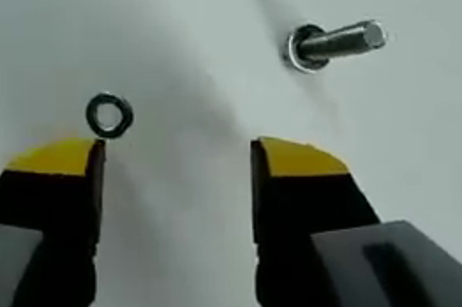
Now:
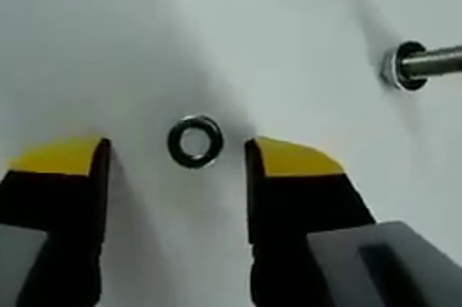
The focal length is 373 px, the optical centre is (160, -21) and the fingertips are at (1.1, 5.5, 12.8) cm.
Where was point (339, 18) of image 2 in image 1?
[240, 5]
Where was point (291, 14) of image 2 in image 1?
[193, 3]
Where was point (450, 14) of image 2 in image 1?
out of view
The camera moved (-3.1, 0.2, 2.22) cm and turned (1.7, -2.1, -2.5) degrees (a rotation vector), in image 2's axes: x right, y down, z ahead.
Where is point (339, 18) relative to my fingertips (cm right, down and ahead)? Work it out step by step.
Same point in image 1: (240, 5)
Lens distortion: too large to triangulate
Depth ≈ 13.5 cm
Right of the camera ≈ 7.1 cm
Down from the camera ≈ 1.5 cm
Offset = (right, down, depth) − fingertips = (7.1, 1.5, 13.5) − (1.1, 5.5, 12.8) = (6.0, -4.0, 0.7) cm
Between the fingers? no
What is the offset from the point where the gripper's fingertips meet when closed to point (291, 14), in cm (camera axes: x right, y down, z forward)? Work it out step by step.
Same point in image 1: (193, 3)
Lens distortion: too large to triangulate
Depth ≈ 13.6 cm
Right of the camera ≈ 5.0 cm
Down from the camera ≈ 1.4 cm
Offset = (right, down, depth) − fingertips = (5.0, 1.4, 13.6) − (1.1, 5.5, 12.8) = (3.9, -4.1, 0.8) cm
Between the fingers? no
